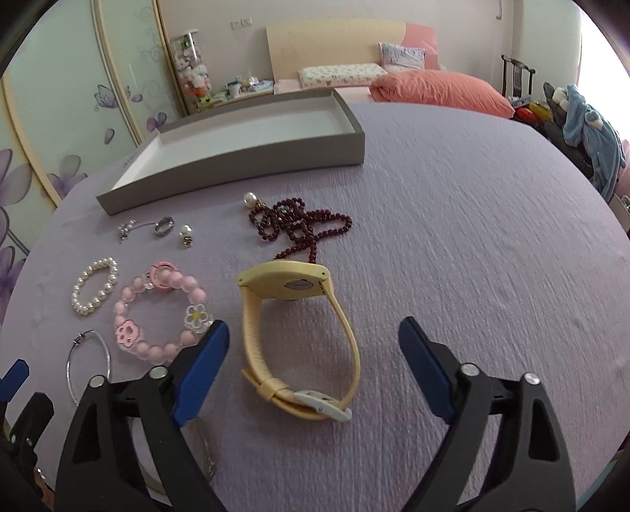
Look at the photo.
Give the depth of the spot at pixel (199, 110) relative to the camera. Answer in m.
1.653 m
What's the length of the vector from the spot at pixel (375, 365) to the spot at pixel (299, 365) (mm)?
40 mm
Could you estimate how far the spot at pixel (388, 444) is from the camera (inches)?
3.5 in
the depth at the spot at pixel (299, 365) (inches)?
4.7 in
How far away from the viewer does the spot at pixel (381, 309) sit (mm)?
135 mm
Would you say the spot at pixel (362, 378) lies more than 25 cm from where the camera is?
no
